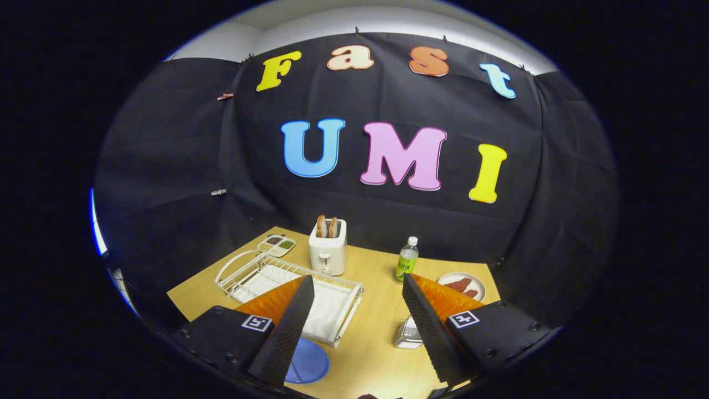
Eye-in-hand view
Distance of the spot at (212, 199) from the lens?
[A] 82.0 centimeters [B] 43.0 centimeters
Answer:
A
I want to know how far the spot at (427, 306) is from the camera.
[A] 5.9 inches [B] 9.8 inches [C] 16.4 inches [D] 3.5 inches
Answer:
D
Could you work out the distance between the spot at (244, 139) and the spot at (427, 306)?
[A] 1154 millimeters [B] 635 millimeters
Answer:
A
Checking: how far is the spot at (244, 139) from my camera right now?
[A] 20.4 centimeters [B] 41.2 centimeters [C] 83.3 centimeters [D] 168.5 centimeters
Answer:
C
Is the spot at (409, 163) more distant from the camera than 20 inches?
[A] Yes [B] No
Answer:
A
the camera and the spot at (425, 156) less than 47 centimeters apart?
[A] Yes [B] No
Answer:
B
